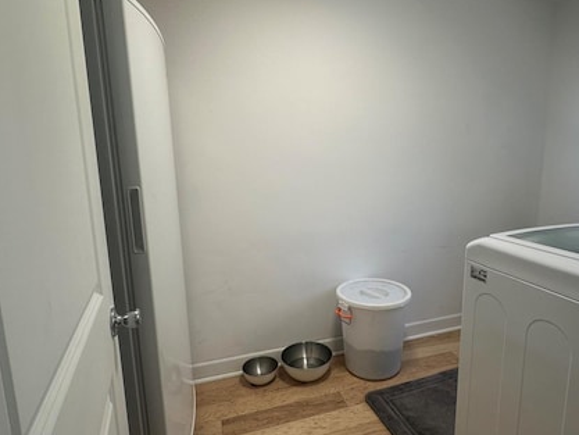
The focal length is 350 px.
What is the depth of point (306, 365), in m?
2.121
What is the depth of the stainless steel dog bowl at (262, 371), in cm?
202.9
